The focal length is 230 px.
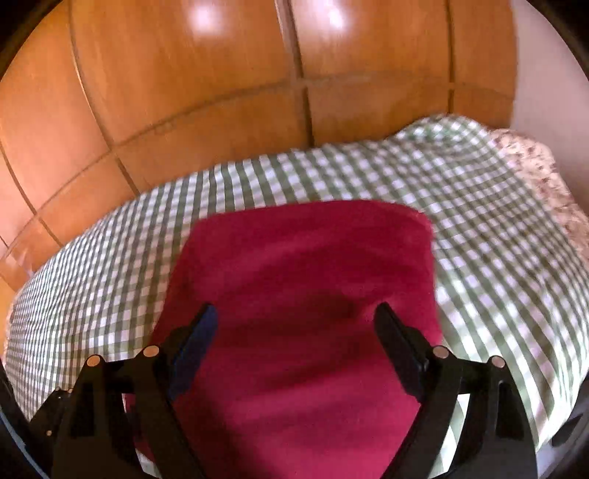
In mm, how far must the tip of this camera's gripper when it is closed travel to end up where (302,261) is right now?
36

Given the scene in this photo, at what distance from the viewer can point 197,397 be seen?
10.2 centimetres

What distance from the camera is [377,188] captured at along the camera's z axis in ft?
0.975

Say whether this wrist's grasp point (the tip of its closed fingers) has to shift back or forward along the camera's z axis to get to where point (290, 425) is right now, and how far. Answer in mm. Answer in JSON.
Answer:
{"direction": "back", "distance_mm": 41}

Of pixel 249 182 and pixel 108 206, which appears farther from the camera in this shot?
pixel 108 206

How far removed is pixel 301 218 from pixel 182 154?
0.338m

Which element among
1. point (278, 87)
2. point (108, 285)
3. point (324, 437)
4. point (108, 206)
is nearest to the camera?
point (324, 437)

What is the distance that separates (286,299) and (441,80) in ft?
1.874

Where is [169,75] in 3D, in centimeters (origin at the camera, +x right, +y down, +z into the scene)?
(-21.6, -29.4, 26.2)

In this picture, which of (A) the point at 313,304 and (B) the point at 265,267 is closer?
(A) the point at 313,304

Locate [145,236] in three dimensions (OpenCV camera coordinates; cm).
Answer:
(-23.9, -1.4, 30.8)

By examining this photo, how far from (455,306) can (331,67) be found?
41.7 cm

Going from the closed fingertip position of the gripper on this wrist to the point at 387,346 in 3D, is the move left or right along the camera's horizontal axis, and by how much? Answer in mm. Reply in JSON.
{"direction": "right", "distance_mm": 40}

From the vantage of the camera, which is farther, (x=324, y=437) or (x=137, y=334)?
(x=137, y=334)

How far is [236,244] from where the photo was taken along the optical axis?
169mm

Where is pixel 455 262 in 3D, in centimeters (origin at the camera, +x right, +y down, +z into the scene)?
(17.8, 1.9, 20.3)

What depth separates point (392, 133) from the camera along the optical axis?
1.425ft

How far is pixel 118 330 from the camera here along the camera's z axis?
0.661 feet

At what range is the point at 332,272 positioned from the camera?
0.476 ft

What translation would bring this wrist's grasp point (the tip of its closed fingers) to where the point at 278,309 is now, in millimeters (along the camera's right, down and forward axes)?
(-11, 2, 4)

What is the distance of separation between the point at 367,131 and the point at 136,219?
498mm

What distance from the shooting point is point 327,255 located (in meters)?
0.155

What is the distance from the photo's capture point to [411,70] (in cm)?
31.8

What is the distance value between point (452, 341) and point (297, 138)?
1.379 feet

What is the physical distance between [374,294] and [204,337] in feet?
0.324

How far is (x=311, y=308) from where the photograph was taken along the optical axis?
0.131m

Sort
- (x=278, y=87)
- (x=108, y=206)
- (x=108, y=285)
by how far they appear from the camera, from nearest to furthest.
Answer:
(x=108, y=285) → (x=278, y=87) → (x=108, y=206)
